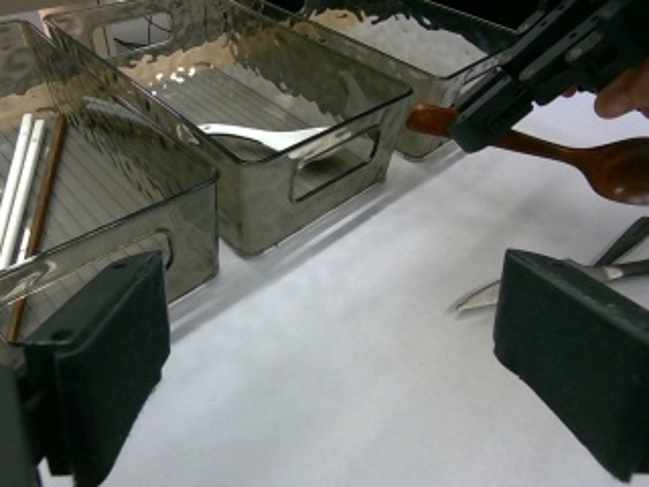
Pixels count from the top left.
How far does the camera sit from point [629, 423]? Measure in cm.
6.8 centimetres

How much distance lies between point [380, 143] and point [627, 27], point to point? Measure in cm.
15.4 centimetres

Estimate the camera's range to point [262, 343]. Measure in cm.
24.4 centimetres

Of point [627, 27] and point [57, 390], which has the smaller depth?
point [57, 390]

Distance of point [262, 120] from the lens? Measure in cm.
40.1 centimetres

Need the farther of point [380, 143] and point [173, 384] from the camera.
point [380, 143]

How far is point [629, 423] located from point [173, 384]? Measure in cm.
20.1 centimetres

